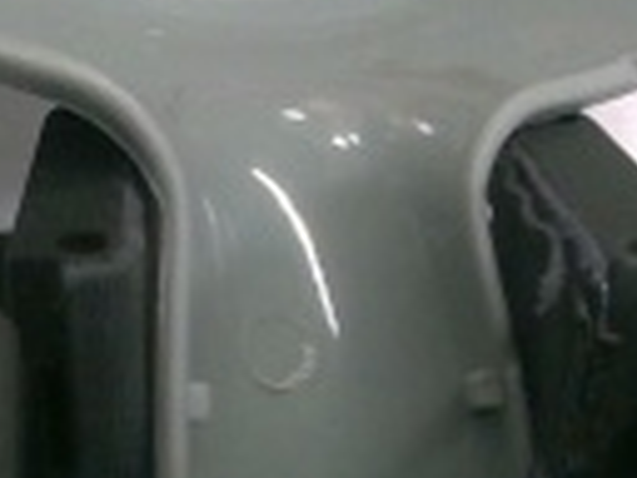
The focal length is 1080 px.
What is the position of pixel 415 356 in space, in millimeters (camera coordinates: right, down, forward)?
(8, 10, 88)

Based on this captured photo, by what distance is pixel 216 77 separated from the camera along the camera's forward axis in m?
0.10

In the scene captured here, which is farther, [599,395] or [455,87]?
[455,87]

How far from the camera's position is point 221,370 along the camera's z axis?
0.09 m

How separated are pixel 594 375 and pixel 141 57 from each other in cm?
5.3

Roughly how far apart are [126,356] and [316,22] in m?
0.05

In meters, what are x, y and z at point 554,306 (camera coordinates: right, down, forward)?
(0.018, 0.005, 0.083)

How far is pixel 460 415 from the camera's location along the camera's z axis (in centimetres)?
8.6

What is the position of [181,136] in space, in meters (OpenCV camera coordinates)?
(-0.012, -0.009, 0.093)

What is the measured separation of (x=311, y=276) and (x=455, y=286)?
0.01m

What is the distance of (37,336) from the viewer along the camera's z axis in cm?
7.6

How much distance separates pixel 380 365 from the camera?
0.286 feet

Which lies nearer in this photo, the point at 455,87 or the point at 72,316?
the point at 72,316

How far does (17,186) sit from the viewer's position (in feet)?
0.48

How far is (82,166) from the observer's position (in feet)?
0.28

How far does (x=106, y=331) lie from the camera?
7.5 centimetres

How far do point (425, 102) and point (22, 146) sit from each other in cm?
7.2

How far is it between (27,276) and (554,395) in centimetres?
4.0

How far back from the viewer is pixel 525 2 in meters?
0.11
